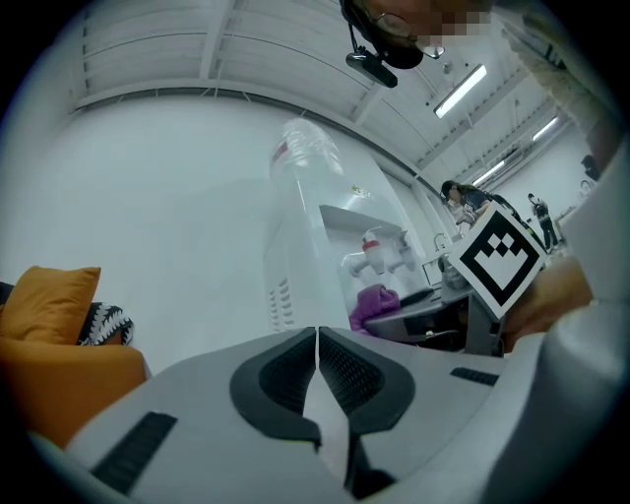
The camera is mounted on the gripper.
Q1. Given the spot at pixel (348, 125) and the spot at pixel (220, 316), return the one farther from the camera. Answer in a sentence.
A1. The spot at pixel (348, 125) is deeper.

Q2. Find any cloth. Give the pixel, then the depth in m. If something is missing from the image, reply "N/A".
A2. (372, 306), 0.166 m

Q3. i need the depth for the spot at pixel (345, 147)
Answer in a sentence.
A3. It's 1.452 m away.

